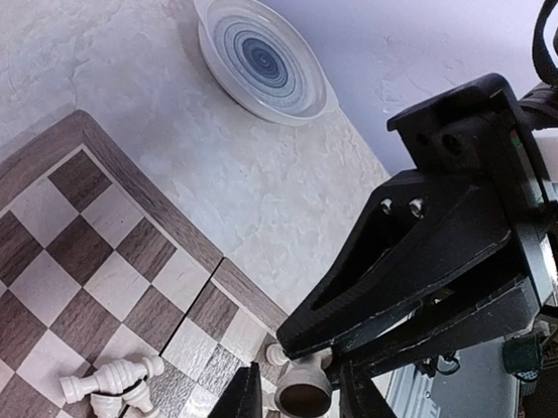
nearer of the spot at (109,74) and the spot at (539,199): the spot at (539,199)
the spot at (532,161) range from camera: 9 centimetres
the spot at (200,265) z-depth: 23 centimetres
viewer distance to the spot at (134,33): 29 centimetres
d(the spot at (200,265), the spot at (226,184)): 9 centimetres
